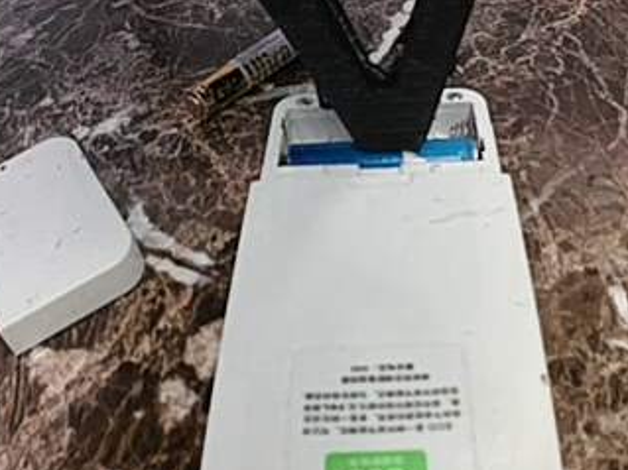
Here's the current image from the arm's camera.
Question: How far apart are point (491,390) and point (514,380) in real space, point to point?
Answer: My estimate is 0.4 centimeters.

Question: How far apart are point (432,160) and point (18,341) in real space, point to point?
Answer: My estimate is 9.5 centimeters.

Question: How far apart are point (251,146) and point (349,122) in real space, point to point?
Answer: My estimate is 4.1 centimeters.

Question: Could you estimate how much farther point (251,146) is from the camera than point (349,122)?
Answer: Close to 3.3 centimeters.

